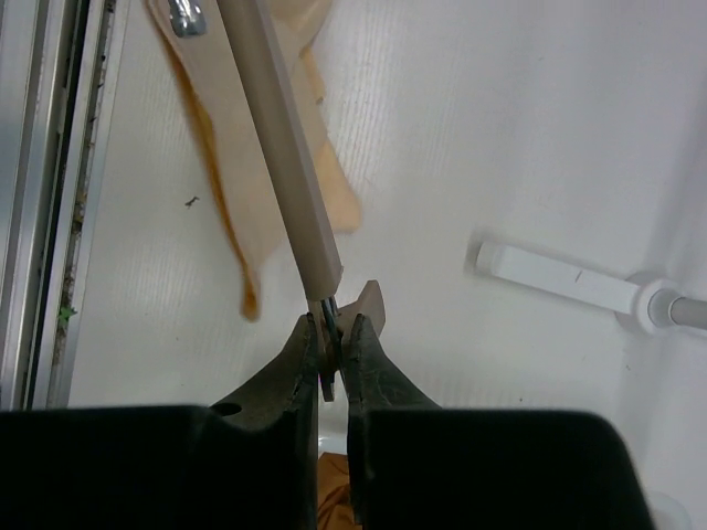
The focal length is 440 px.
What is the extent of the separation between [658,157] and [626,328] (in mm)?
164

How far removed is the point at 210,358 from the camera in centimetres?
37.0

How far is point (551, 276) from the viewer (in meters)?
0.384

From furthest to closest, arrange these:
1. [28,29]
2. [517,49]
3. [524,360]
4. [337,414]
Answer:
[524,360]
[517,49]
[28,29]
[337,414]

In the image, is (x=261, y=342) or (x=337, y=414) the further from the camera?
(x=261, y=342)

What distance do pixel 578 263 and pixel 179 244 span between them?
1.168 ft

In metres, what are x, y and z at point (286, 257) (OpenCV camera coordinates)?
(-0.058, -0.009, 0.369)

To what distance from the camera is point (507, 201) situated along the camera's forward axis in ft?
1.277

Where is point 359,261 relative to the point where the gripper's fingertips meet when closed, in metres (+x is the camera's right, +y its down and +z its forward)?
(0.009, -0.025, 0.228)

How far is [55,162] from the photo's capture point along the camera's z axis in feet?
1.144

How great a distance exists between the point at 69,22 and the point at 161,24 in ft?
0.222

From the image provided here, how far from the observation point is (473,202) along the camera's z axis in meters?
0.385

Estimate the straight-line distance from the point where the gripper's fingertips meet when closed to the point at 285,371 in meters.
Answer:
0.056

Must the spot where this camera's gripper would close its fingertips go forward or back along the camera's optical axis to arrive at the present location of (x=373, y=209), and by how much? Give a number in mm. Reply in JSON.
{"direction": "forward", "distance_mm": 225}

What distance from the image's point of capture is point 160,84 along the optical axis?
34.1 centimetres

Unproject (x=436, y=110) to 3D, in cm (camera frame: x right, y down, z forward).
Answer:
(6.9, -13.4, 37.2)

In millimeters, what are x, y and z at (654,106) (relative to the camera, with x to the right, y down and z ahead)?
(275, -149, 398)

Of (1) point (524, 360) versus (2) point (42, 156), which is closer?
(2) point (42, 156)

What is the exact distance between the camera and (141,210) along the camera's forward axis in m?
0.350

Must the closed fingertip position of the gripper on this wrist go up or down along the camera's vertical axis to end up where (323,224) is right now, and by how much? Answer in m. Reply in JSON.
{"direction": "up", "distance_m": 0.032}

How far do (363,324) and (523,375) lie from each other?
13.09 inches

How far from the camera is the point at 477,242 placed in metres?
0.391

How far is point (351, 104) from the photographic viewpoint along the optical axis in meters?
0.361

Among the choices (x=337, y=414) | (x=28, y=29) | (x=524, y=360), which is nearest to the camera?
(x=337, y=414)

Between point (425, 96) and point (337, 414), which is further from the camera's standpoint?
point (425, 96)

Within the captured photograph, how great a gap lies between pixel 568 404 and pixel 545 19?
0.355 meters

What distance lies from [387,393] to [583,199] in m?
0.387
